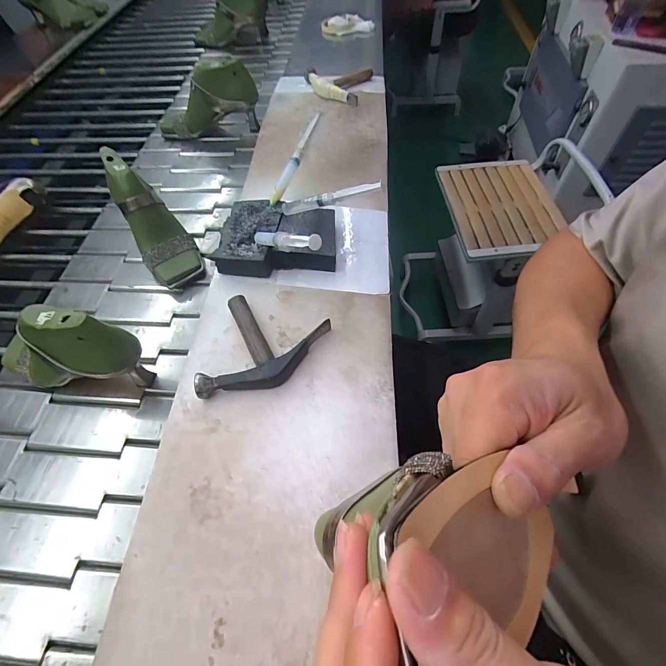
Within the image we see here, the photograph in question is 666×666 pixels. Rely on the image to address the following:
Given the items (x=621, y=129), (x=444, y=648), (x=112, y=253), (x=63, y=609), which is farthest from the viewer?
(x=621, y=129)

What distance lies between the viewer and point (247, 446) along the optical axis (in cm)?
37.9

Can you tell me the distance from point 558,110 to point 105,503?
1705mm

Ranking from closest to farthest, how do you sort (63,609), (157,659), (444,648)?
1. (444,648)
2. (157,659)
3. (63,609)

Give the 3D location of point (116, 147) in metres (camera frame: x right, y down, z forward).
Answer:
(-0.503, -0.431, 0.834)

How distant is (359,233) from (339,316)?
0.492 feet

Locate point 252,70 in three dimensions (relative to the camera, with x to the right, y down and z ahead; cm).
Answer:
(-24.4, -79.1, 108.2)

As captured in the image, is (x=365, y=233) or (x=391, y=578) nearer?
(x=391, y=578)

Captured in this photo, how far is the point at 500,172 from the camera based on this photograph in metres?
1.035

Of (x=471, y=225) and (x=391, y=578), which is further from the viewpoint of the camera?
(x=471, y=225)

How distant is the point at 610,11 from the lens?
3.866ft

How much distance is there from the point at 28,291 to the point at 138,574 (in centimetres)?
54.2

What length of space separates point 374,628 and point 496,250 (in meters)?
0.909

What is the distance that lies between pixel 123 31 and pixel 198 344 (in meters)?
1.581

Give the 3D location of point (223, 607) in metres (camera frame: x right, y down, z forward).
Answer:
(-0.093, 0.233, 0.304)

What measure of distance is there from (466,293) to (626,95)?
2.346 feet

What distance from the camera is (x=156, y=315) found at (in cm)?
55.1

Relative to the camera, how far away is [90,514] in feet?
1.313

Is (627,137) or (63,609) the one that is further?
(627,137)

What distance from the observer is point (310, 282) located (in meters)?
0.502

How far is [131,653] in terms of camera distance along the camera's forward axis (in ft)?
0.955

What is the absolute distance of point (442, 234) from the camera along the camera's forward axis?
2.090 metres

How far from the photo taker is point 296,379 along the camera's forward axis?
41.7 cm
